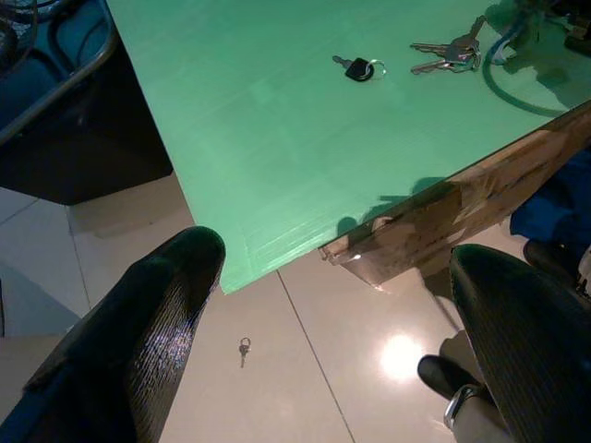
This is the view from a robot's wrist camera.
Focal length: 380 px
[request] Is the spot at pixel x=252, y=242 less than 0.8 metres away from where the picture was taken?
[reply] Yes.
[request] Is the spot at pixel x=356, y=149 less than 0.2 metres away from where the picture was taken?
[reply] No.
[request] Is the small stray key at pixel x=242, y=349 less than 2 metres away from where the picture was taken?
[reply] Yes.
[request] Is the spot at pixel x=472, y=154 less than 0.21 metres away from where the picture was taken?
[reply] No.
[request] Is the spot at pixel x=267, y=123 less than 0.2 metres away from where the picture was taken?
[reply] No.
